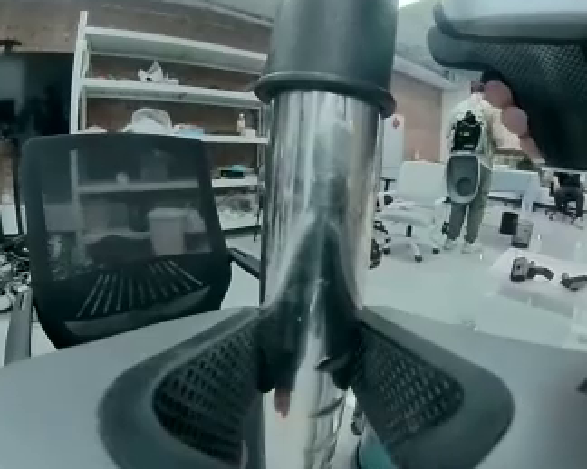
<question>At what distance from the camera does the spot at 459,241 appear? Use feet. Return JSON.</question>
<answer>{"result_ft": 9.6}</answer>
<question>What's the camera's distance to the spot at 390,283? Use feet. Return JSON.</question>
<answer>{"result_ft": 6.9}</answer>
<question>Now find how far the spot at 522,176 is from the spot at 459,241. Use feet. Return JSON.</question>
<answer>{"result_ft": 4.2}</answer>
<question>depth from camera for the spot at 522,176
Use feet. Return JSON.</question>
<answer>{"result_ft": 9.3}</answer>
<question>Need depth of the spot at 254,165 from the camera. Use feet. Return JSON.</question>
<answer>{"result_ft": 11.1}</answer>
<question>Checking: how far is the spot at 238,203 from my camera right now? Use feet. Return JSON.</question>
<answer>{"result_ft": 10.4}</answer>
